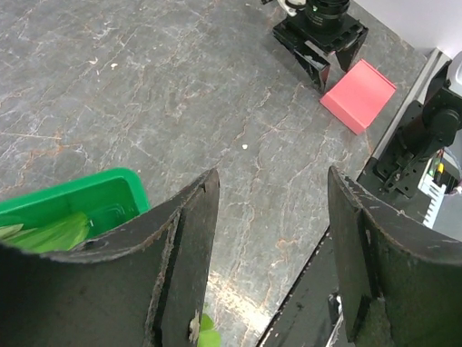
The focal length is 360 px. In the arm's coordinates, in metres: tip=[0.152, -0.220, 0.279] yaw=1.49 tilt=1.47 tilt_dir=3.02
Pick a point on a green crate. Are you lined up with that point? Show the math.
Green crate: at (111, 196)
Where the gripper would land, going straight down: (187, 290)
Error right in the image ≈ -0.090 m
Error up in the image ≈ 0.077 m
Image right, in the arm's axes = (cos(yaw), sin(yaw)) = (cos(1.49), sin(1.49)) = (0.081, 0.997)
Image up, in the arm's axes = (-sin(yaw), cos(yaw)) = (-0.997, 0.081)
Move = error right × image right + error up × image up = -0.090 × (0.081, 0.997) + 0.077 × (-0.997, 0.081) = (-0.084, -0.083) m
New position = tip + move = (0.152, -0.220) + (-0.084, -0.083) = (0.068, -0.303) m
Distance to move = √((-0.084)² + (-0.083)²) = 0.118 m
Lined up (within 0.02 m)? 0.118 ≥ 0.02, so no
